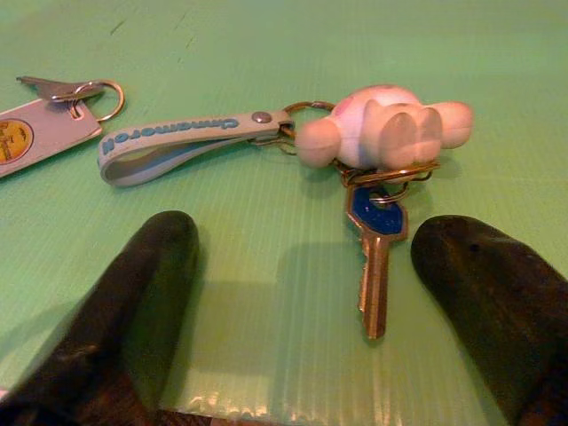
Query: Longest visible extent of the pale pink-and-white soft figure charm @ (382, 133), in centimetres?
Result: 5.3 centimetres.
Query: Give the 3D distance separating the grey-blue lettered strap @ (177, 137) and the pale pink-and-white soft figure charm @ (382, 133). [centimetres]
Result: 6.4 centimetres.
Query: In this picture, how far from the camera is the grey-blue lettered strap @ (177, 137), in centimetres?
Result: 11.6 centimetres.
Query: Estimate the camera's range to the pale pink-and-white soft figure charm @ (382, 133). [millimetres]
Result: 95 millimetres.
